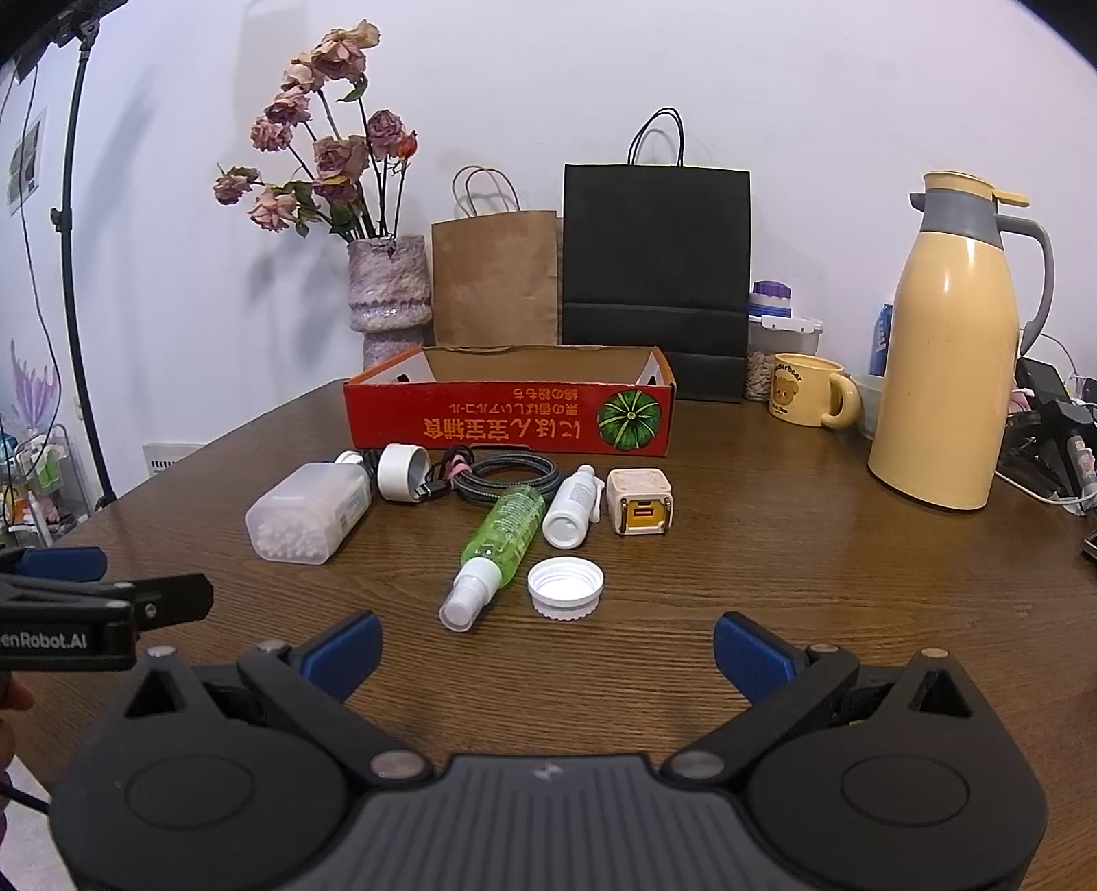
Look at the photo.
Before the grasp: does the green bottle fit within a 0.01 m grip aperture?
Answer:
No.
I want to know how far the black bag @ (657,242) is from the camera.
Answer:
Approx. 0.615 m.
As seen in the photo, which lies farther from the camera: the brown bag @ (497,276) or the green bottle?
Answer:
The brown bag.
